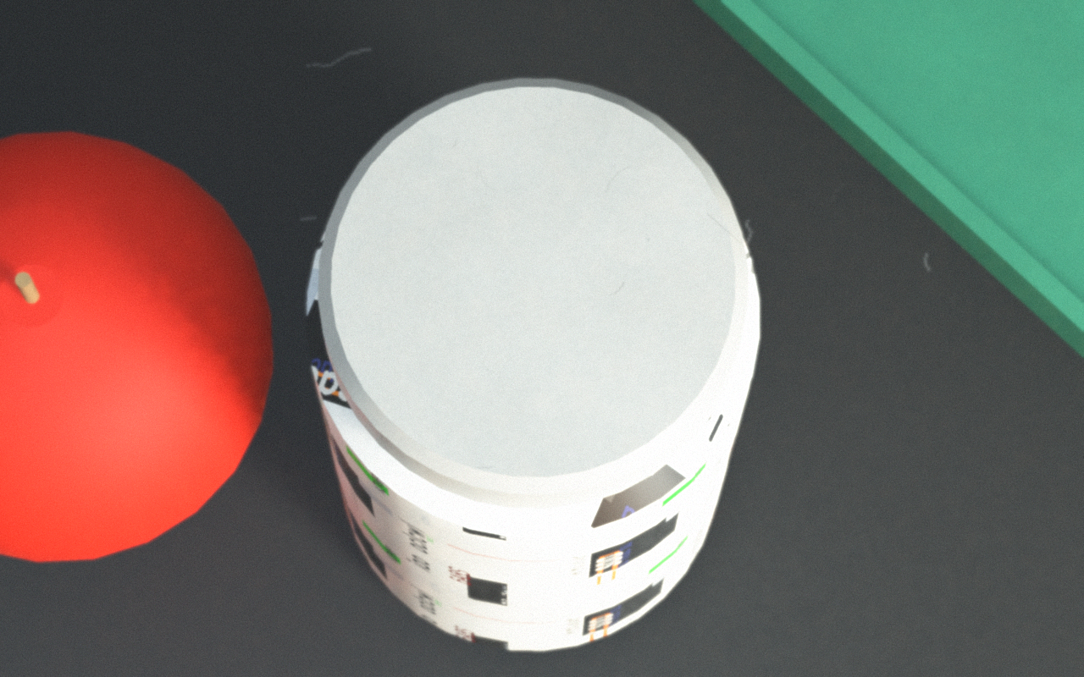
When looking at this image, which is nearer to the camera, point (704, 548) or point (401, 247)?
point (401, 247)

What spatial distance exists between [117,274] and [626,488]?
0.10m

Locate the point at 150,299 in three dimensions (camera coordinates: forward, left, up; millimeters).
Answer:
(573, 64, 6)

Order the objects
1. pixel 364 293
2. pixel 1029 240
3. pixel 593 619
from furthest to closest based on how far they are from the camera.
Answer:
1. pixel 1029 240
2. pixel 593 619
3. pixel 364 293

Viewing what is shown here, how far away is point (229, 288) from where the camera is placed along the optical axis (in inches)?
23.03

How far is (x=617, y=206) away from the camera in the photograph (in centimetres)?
50.7

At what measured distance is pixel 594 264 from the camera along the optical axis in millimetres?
505

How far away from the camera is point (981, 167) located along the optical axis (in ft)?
2.11

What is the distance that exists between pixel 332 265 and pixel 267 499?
0.436 feet

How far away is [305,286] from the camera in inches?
25.19

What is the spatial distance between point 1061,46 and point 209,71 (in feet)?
0.52

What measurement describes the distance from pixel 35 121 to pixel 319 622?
0.353ft

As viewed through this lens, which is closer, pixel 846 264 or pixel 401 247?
pixel 401 247

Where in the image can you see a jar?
(532, 358)

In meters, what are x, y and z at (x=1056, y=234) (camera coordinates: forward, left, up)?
(0.640, -0.094, 0.019)

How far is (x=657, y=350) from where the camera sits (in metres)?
0.50

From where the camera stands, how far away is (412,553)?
559 millimetres

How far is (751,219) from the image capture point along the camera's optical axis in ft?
2.11
